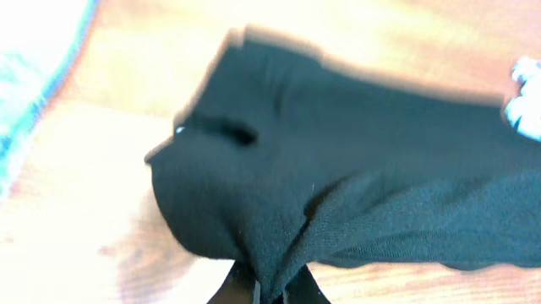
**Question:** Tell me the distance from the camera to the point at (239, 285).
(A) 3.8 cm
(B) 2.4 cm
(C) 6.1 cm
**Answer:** C

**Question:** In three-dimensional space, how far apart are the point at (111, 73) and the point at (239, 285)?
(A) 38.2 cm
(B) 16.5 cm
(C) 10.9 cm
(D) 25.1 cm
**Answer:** A

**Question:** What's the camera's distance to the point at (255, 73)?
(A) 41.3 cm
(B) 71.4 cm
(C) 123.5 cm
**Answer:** A

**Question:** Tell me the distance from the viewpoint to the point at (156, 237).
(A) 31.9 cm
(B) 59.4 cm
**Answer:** A

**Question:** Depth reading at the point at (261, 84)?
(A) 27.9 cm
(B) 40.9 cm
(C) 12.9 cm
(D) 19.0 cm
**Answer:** B

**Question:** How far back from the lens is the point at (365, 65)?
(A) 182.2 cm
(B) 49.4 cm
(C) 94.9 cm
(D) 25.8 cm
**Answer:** B

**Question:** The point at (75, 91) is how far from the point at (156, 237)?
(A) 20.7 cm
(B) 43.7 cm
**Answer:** A

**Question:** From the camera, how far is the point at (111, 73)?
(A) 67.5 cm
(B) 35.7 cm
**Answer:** B

